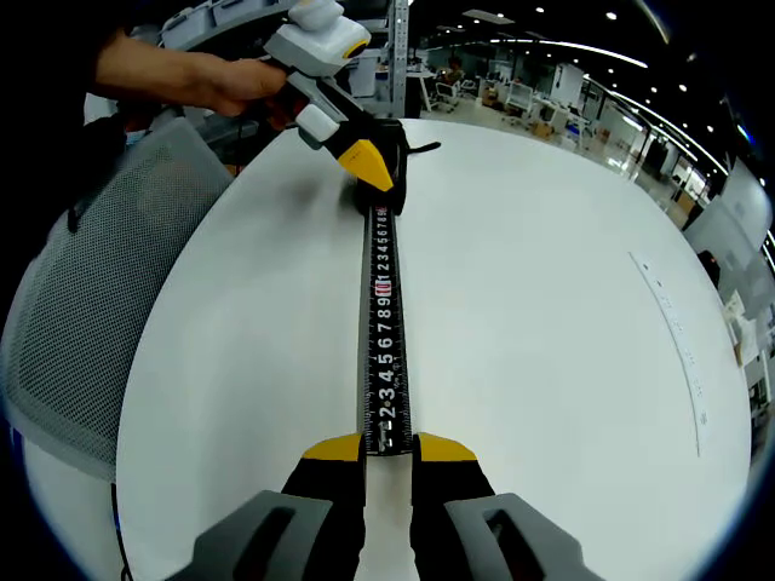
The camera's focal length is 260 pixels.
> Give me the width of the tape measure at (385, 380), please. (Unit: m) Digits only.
0.02
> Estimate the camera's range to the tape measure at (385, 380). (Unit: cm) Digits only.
13
